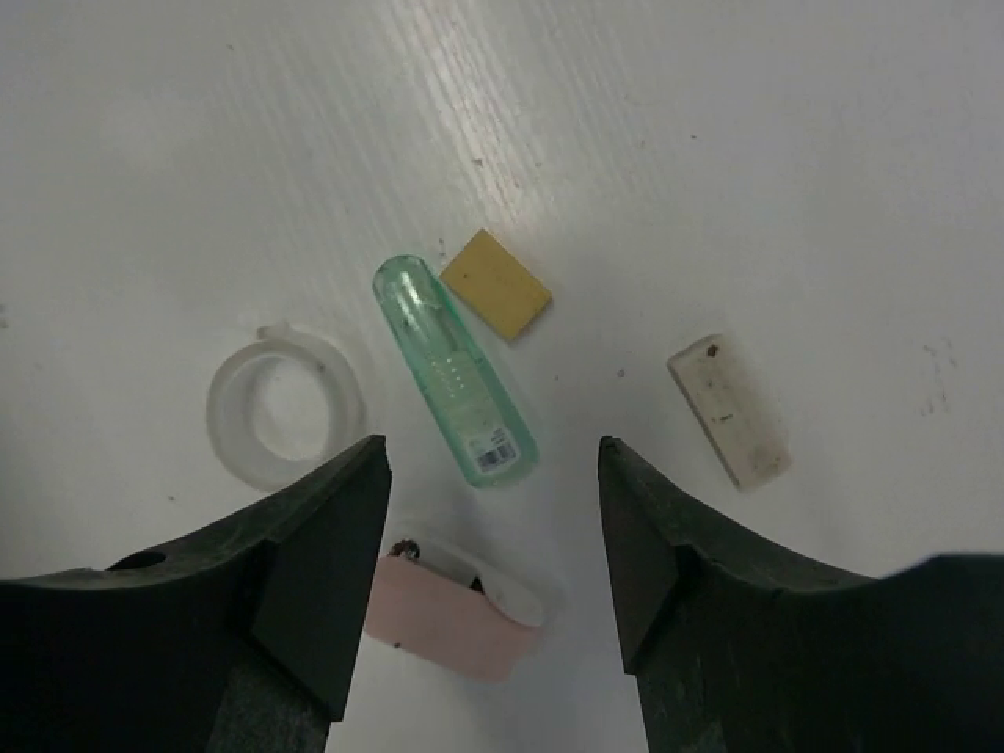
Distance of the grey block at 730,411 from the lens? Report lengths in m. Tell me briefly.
Seen from the camera, the grey block at 730,411 lies at a depth of 0.21 m.
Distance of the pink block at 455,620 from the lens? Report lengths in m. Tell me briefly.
Seen from the camera, the pink block at 455,620 lies at a depth of 0.20 m.
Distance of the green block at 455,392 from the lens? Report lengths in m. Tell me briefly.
Seen from the camera, the green block at 455,392 lies at a depth of 0.21 m.
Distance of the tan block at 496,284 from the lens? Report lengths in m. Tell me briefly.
Seen from the camera, the tan block at 496,284 lies at a depth of 0.20 m.
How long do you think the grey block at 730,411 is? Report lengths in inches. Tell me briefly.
Lengthwise, the grey block at 730,411 comes in at around 2 in.
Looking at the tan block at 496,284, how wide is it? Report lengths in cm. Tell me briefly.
The breadth of the tan block at 496,284 is about 2 cm.
